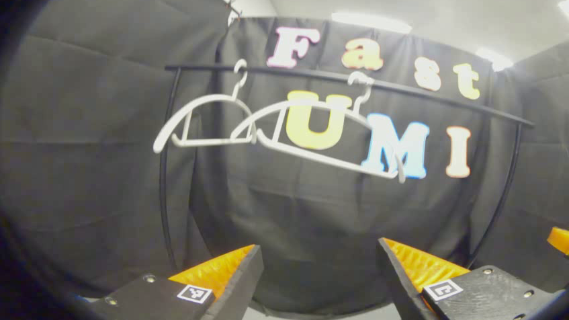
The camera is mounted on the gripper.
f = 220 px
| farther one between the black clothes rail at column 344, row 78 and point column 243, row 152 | Point column 243, row 152. |
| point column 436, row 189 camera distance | 797 mm. |
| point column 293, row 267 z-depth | 981 mm. |
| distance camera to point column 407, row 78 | 917 mm. |
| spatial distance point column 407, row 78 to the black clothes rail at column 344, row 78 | 801 mm. |
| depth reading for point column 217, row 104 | 1164 mm. |
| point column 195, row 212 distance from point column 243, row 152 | 535 mm. |
